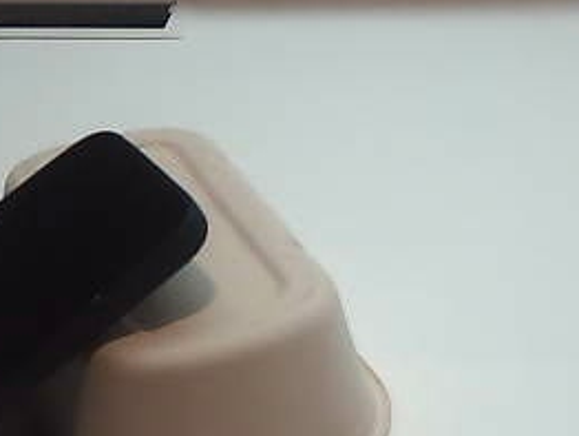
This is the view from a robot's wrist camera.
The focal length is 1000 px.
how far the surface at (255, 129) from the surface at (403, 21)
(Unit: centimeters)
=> approx 18.4 centimeters
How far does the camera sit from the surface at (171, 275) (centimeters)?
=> About 28.5 centimeters from the camera.
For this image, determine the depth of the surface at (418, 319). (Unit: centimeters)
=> 37.2 centimeters, roughly.
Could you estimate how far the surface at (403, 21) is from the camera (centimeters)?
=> Roughly 65.8 centimeters from the viewpoint.
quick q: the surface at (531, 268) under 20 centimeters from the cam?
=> No.
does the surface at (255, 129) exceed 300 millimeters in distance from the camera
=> Yes.
